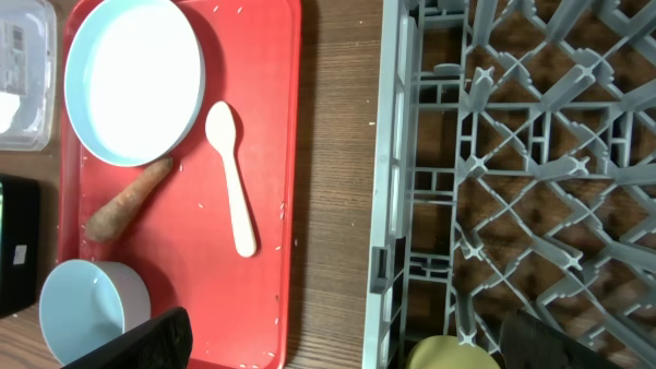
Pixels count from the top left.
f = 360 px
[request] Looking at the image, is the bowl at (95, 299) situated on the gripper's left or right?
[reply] Left
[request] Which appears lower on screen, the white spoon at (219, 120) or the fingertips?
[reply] The fingertips
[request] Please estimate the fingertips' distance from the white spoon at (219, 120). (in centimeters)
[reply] 31.2 centimeters
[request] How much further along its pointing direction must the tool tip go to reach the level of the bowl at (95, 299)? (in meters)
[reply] 0.251 meters
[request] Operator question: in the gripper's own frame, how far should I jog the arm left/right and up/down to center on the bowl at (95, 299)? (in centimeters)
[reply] Left 29.7 centimeters / down 21.2 centimeters
